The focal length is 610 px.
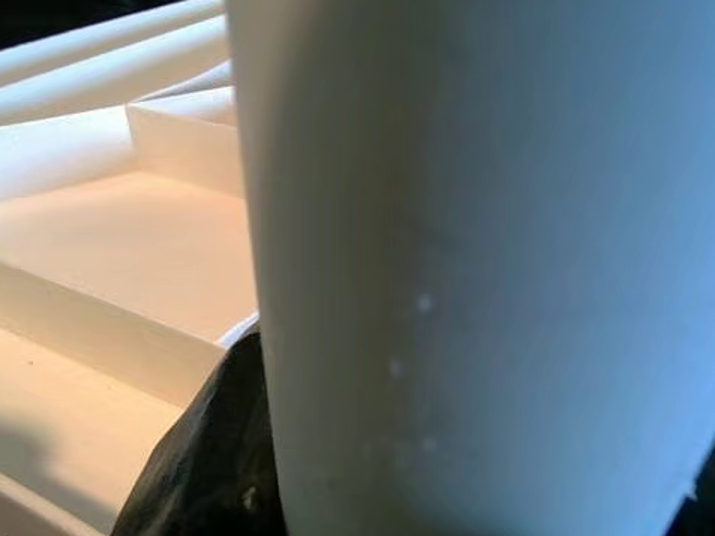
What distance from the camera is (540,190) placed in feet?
0.157

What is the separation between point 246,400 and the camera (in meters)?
0.068

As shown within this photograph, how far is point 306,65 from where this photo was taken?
50mm

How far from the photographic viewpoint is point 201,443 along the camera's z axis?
64mm

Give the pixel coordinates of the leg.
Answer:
(531,238)

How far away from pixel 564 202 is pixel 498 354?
1.5 centimetres

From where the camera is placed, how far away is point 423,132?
0.047 meters

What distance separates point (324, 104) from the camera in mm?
50

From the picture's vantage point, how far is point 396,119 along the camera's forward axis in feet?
0.157

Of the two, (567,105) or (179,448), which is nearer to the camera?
(567,105)

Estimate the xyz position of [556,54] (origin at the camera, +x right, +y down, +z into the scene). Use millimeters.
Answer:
(15, -16, 43)

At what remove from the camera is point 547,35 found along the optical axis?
0.141ft

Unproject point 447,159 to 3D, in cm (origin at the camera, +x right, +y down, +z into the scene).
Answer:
(0.7, -0.9, 4.8)

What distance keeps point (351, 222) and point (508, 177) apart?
0.046 ft
